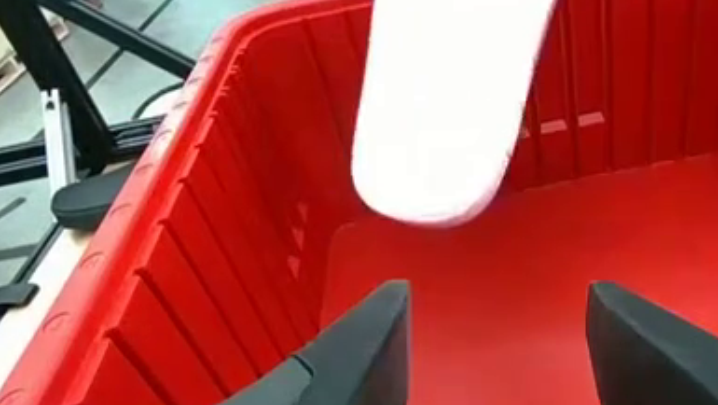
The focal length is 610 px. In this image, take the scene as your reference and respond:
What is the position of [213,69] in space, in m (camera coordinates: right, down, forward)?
(-0.087, -0.081, 0.380)

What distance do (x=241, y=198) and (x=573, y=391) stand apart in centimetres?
23.1

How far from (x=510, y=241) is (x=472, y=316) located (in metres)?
0.078

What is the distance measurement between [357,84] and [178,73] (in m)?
0.322

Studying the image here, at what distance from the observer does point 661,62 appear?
439 millimetres

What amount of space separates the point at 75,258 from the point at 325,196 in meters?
0.290

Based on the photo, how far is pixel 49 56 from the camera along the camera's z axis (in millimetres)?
699

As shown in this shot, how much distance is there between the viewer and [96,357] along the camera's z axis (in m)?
0.212

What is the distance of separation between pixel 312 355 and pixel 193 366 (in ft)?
0.678

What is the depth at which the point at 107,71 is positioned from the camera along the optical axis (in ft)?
11.690

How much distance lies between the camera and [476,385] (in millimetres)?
380

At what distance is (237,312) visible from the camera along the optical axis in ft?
1.053

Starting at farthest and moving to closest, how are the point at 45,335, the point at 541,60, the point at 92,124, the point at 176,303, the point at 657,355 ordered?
the point at 92,124 → the point at 541,60 → the point at 176,303 → the point at 45,335 → the point at 657,355

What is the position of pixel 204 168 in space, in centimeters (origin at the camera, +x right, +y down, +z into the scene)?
(-7.7, -1.7, 32.0)

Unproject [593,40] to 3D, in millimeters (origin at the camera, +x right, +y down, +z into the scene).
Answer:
(177, -122, 433)

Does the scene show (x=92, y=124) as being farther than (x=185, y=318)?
Yes

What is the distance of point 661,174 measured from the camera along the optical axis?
47.7 cm

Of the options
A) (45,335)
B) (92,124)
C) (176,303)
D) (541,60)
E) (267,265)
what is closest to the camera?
(45,335)

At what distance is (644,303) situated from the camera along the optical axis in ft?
0.290

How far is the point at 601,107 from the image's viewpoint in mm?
464

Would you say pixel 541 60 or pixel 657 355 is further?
pixel 541 60

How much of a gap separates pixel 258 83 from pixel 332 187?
0.382ft
